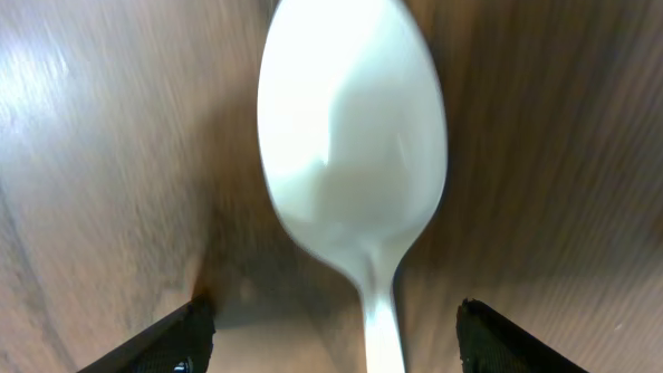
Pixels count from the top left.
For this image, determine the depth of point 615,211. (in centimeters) 9.7 centimeters
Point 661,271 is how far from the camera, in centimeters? 11.6 centimeters
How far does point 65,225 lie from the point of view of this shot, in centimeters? 7.5 centimeters
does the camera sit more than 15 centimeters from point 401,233 No
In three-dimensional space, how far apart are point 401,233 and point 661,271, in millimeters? 97 millimeters
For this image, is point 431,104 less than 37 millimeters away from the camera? No
